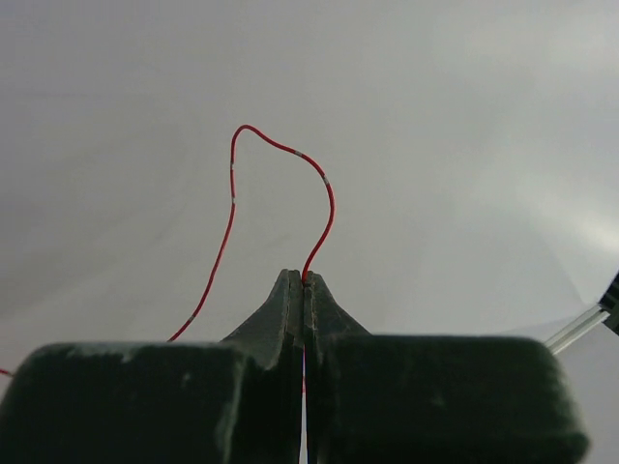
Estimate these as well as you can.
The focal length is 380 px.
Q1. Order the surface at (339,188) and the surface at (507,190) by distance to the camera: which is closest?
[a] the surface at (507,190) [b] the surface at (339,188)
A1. [b] the surface at (339,188)

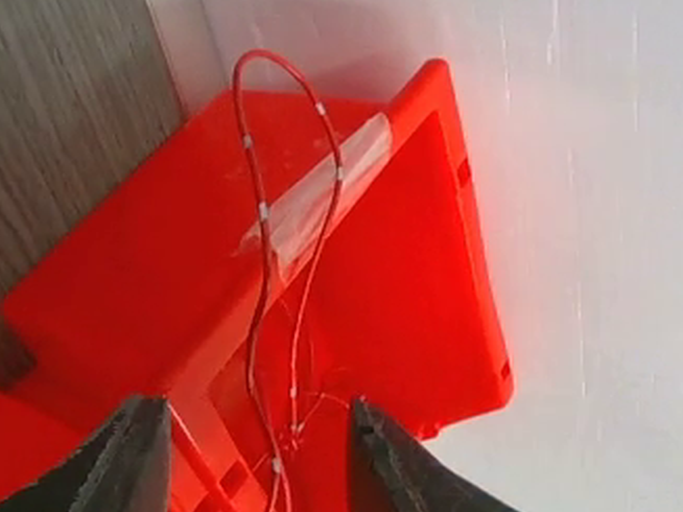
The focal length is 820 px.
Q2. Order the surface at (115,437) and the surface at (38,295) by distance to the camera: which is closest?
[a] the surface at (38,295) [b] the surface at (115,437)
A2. [b] the surface at (115,437)

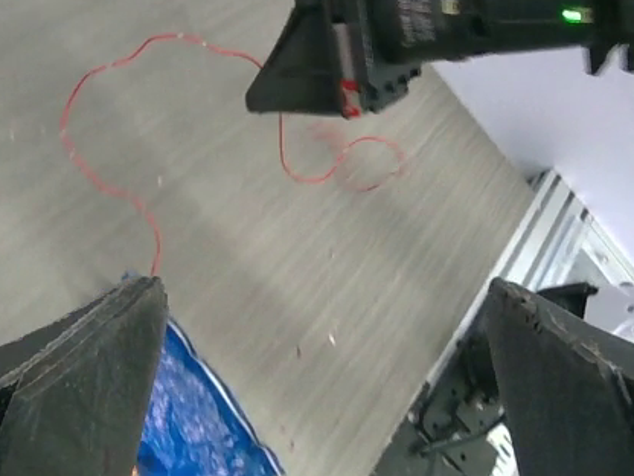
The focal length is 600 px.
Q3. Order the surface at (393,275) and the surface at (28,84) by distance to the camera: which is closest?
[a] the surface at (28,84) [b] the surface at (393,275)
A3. [a] the surface at (28,84)

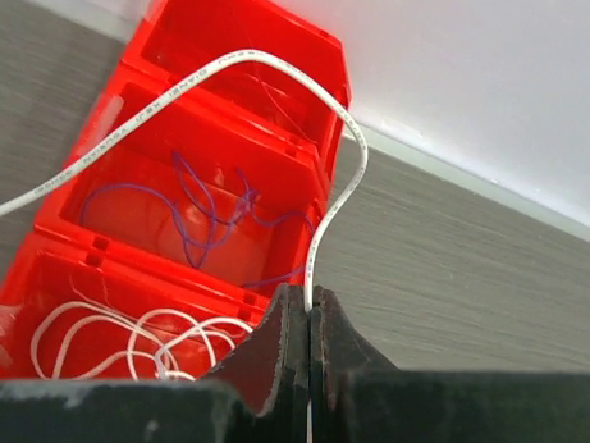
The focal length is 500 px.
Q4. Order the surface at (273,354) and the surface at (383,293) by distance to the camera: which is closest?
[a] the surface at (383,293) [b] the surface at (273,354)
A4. [b] the surface at (273,354)

